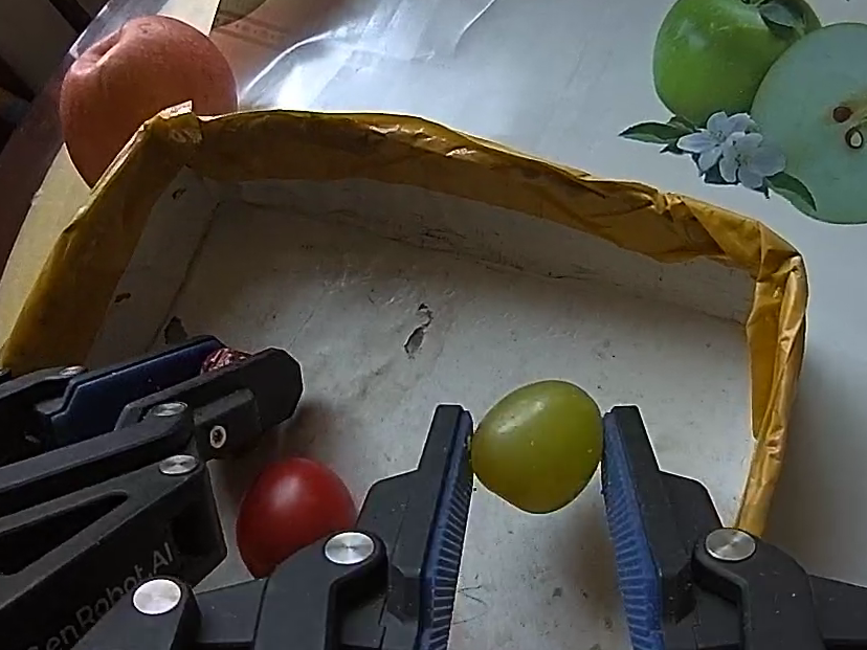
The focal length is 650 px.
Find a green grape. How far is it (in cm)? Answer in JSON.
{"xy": [534, 452], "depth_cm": 11.1}
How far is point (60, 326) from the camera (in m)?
0.15
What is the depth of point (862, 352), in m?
0.13
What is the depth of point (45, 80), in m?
0.85
